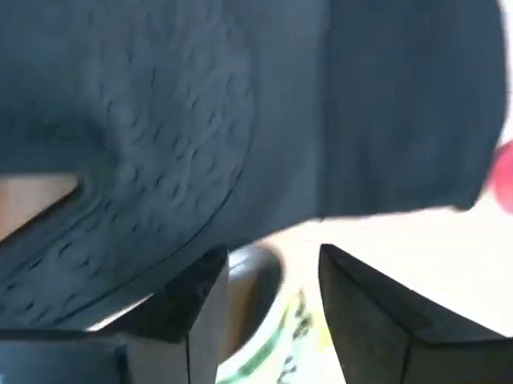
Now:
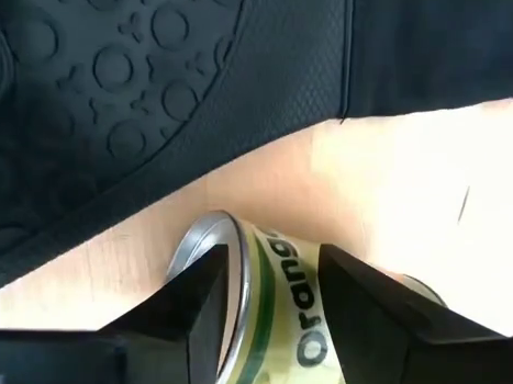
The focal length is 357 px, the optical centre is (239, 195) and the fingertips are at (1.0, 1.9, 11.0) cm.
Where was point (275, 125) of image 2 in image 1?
[272, 221]
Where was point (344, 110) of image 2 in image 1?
[321, 211]
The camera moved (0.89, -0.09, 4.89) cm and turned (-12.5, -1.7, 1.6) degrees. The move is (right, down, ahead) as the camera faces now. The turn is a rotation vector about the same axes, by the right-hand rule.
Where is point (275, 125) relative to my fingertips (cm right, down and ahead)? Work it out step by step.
In image 1: (272, 221)
Lens distortion: small
Corrected for the turn = (272, 221) rotated by (12.5, 1.7, -1.6) degrees = (283, 142)
Disparity in y = 142 − 125 = 17 px
Pixels from centre = 142 − 195 = -53 px
Depth = (focal length × move down − pixels from centre × move ahead) ÷ disparity = (357 × (-0.09) − (-53) × 4.89) ÷ 17 = (-32.13 − (-259.17)) ÷ 17 = 227.04 ÷ 17 = 13.4 cm
Right of the camera = (x − centre x) × depth ÷ focal length = (275 − 239) × 13.4 ÷ 357 = 1.4 cm
Down from the camera = (y − centre y) × depth ÷ focal length = (125 − 195) × 13.4 ÷ 357 = -2.6 cm
From the fingertips = (right, down, depth) − fingertips = (1.4, -2.6, 13.4) − (1.0, 1.9, 11.0) = (0.4, -4.5, 2.4) cm
Would the fingertips close on that exact spot? no
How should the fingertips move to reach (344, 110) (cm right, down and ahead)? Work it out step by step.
In image 1: (321, 211)
Lens distortion: small
Corrected for the turn = (321, 211) rotated by (12.5, 1.7, -1.6) degrees = (333, 130)
Disparity in y = 130 − 110 = 20 px
Pixels from centre = 130 − 195 = -65 px
Depth = (focal length × move down − pixels from centre × move ahead) ÷ disparity = (357 × (-0.09) − (-65) × 4.89) ÷ 20 = (-32.13 − (-317.85)) ÷ 20 = 285.72 ÷ 20 = 14.3 cm
Right of the camera = (x − centre x) × depth ÷ focal length = (344 − 239) × 14.3 ÷ 357 = 4.2 cm
Down from the camera = (y − centre y) × depth ÷ focal length = (110 − 195) × 14.3 ÷ 357 = -3.4 cm
From the fingertips = (right, down, depth) − fingertips = (4.2, -3.4, 14.3) − (1.0, 1.9, 11.0) = (3.2, -5.3, 3.3) cm
Would the fingertips close on that exact spot? no
